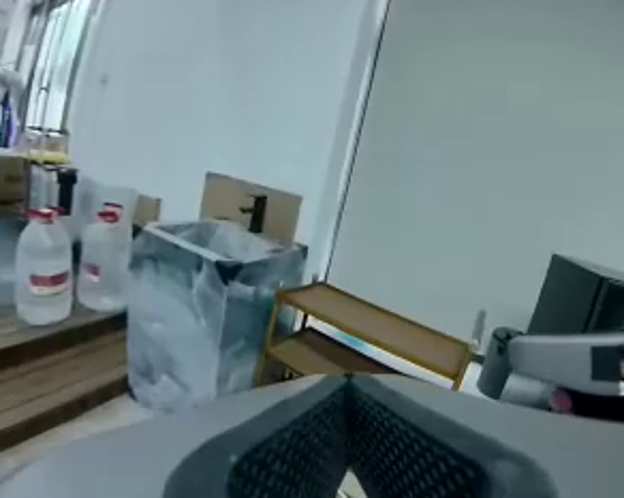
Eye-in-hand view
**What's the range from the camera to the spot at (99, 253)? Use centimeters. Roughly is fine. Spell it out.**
One hundred forty-six centimetres.

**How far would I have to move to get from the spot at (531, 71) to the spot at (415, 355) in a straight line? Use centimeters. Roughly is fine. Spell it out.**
One hundred twenty-five centimetres.

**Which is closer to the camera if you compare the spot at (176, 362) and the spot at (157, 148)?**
The spot at (176, 362).

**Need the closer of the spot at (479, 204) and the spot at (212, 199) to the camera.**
The spot at (479, 204).

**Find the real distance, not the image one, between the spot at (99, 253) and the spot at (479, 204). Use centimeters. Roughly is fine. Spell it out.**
One hundred seventy-nine centimetres.

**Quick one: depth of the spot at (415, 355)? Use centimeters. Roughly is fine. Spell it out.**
Ninety centimetres.

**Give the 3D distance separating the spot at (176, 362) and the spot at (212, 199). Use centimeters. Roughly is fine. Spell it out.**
Eighty centimetres.

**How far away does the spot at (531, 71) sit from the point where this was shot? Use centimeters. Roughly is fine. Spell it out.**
One hundred eight centimetres.

